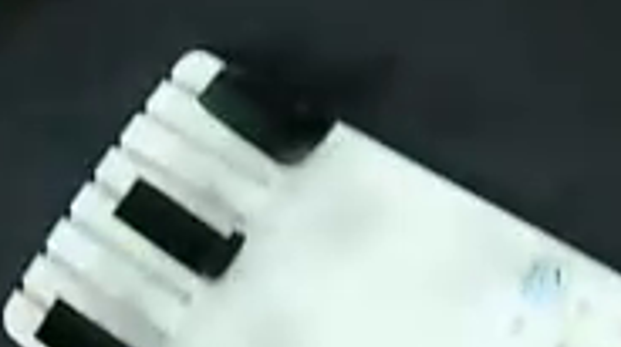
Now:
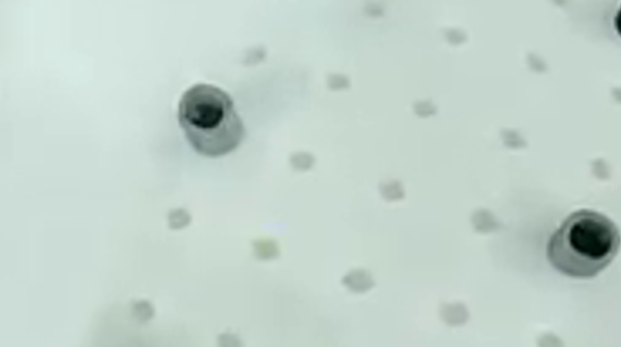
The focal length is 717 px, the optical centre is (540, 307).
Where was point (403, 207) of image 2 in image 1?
out of view
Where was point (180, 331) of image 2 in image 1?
out of view
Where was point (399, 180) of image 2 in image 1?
out of view
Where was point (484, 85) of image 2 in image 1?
out of view
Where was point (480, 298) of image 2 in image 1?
out of view
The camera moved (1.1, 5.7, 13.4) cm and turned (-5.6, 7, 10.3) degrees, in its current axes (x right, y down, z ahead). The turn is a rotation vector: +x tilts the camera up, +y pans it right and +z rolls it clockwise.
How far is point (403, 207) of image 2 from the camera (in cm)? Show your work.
In image 1: out of view, so can't triangulate
Depth ≈ 14.0 cm
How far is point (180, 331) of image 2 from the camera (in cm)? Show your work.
In image 1: out of view, so can't triangulate
Depth ≈ 12.6 cm
